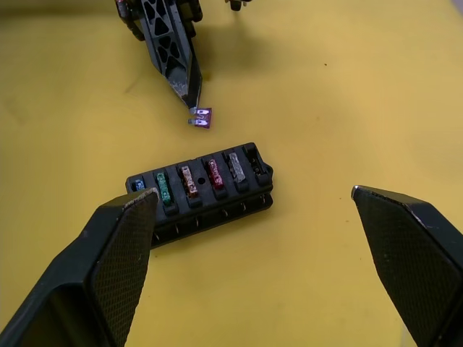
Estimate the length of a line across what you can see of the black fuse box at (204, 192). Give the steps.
True span ≈ 4.8 cm
Opposite edges: (193, 159), (215, 225)
Span in pixels = √((215 − 193)² + (225 − 159)²) = 70 px
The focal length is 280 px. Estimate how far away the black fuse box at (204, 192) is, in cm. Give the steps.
Distance = focal length × true span ÷ span in pixels = 280 × 4.8 ÷ 70 = 19.2 cm
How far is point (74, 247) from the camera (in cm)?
6.3
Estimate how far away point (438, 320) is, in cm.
6.3
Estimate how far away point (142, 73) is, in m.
0.24
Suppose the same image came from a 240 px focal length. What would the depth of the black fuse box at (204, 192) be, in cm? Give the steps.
Distance = focal length × true span ÷ span in pixels = 240 × 4.8 ÷ 70 = 16.5 cm
